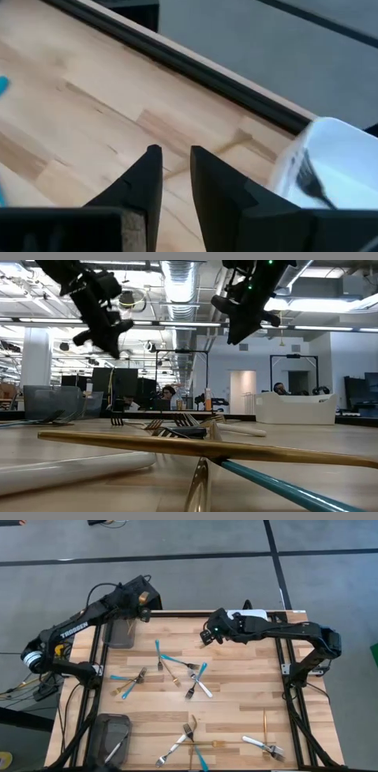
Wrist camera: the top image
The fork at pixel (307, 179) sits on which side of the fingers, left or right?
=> right
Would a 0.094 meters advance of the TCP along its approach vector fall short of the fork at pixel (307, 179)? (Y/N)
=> Y
